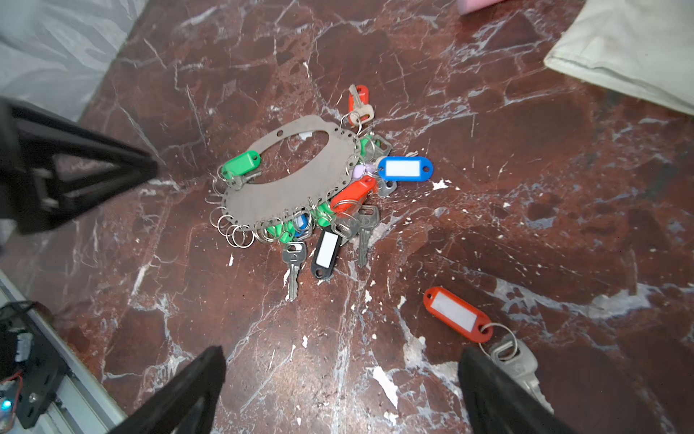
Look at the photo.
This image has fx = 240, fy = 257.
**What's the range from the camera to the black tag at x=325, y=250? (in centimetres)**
22.9 centimetres

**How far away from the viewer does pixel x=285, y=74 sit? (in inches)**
12.7 inches

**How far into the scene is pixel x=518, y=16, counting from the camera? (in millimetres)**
234 millimetres

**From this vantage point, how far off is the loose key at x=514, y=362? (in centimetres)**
16.5 centimetres

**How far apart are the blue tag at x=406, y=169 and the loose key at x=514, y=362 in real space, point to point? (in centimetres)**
15.5 centimetres

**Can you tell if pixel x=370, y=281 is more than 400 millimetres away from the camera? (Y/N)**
N

